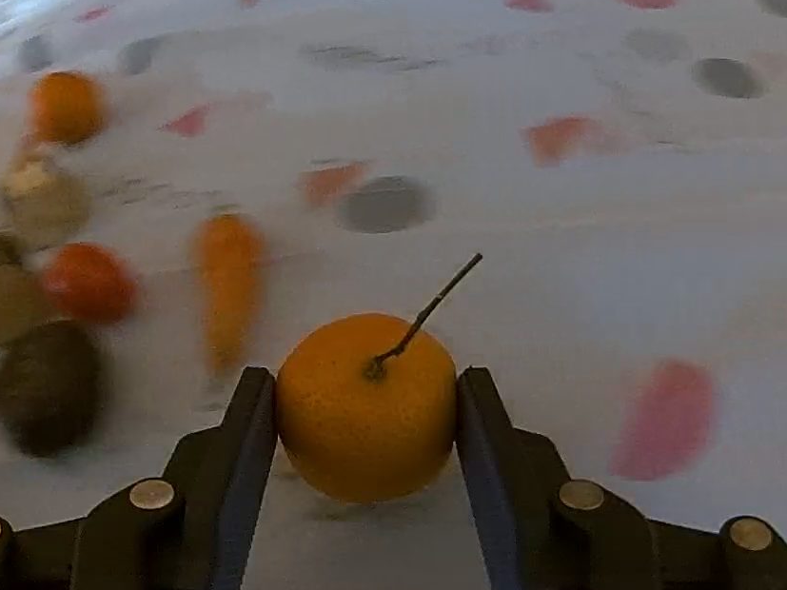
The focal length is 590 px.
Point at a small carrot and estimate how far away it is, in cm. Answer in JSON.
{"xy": [231, 246], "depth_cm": 18.1}
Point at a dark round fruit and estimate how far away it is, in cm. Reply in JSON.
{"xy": [46, 384], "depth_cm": 14.6}
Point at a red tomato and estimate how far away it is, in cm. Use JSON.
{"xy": [88, 285], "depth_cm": 17.7}
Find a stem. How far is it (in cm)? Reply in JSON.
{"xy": [374, 371], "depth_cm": 10.7}
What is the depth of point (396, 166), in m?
0.215
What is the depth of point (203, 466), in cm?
8.5
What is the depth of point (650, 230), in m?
0.171
